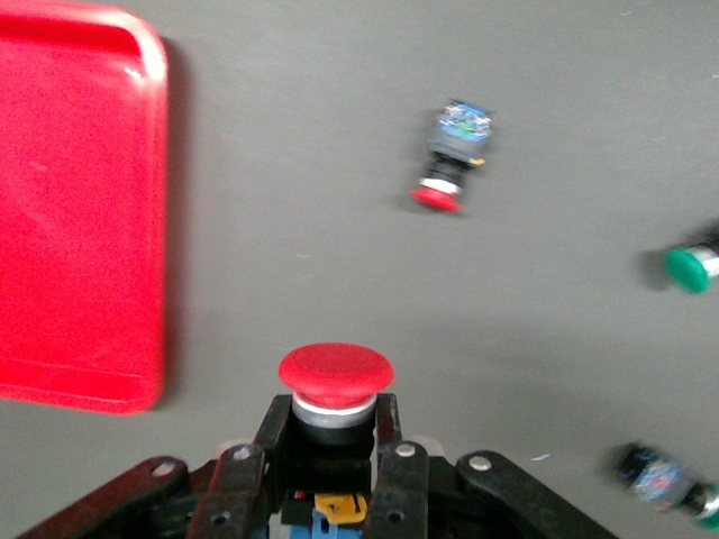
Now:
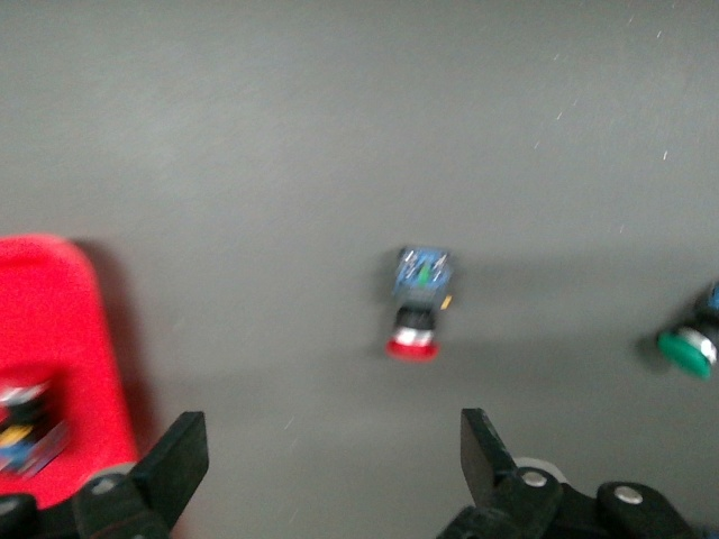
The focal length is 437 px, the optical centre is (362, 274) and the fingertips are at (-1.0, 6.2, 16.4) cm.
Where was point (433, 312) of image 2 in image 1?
[467, 166]
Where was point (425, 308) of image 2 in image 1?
[460, 158]
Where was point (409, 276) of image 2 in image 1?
[452, 125]
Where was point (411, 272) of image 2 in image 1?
[455, 121]
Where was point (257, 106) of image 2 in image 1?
out of view
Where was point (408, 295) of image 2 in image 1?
[447, 141]
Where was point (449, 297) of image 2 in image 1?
[482, 158]
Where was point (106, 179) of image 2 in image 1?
out of view
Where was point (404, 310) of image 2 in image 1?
[441, 157]
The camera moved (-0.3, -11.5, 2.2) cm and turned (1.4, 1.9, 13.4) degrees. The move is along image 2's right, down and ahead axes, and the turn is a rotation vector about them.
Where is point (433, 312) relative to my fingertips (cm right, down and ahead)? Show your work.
Same point in image 1: (467, 166)
Lens distortion: small
Corrected for the turn = (467, 166) rotated by (-1.4, -1.9, -13.4) degrees = (425, 158)
Shift in y = 158 - 312 = -154 px
Pixels from centre = 158 - 274 = -116 px
Depth = (focal length * move down - pixels from centre * move ahead) / shift = (437 * (-11.5) - (-116) * 2.2) / (-154) = (-5025.5 - (-255.2)) / (-154) = -4770.3 / (-154) = 31.0 cm
Right of the camera = (x - centre x) * depth / focal length = (433 - 362) * 31.0 / 437 = 5.0 cm
Down from the camera = (y - centre y) * depth / focal length = (312 - 274) * 31.0 / 437 = 2.7 cm
From the fingertips = (right, down, depth) - fingertips = (5.0, 2.7, 31.0) - (-1.0, 6.2, 16.4) = (6.0, -3.5, 14.6) cm
Between the fingers? no
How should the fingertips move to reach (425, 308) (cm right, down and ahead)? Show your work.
Same point in image 1: (460, 158)
Lens distortion: small
Corrected for the turn = (460, 158) rotated by (-1.4, -1.9, -13.4) degrees = (417, 152)
Shift in y = 152 - 308 = -156 px
Pixels from centre = 152 - 274 = -122 px
Depth = (focal length * move down - pixels from centre * move ahead) / shift = (437 * (-11.5) - (-122) * 2.2) / (-156) = (-5025.5 - (-268.4)) / (-156) = -4757.1 / (-156) = 30.5 cm
Right of the camera = (x - centre x) * depth / focal length = (425 - 362) * 30.5 / 437 = 4.4 cm
Down from the camera = (y - centre y) * depth / focal length = (308 - 274) * 30.5 / 437 = 2.4 cm
From the fingertips = (right, down, depth) - fingertips = (4.4, 2.4, 30.5) - (-1.0, 6.2, 16.4) = (5.4, -3.8, 14.1) cm
Between the fingers? no
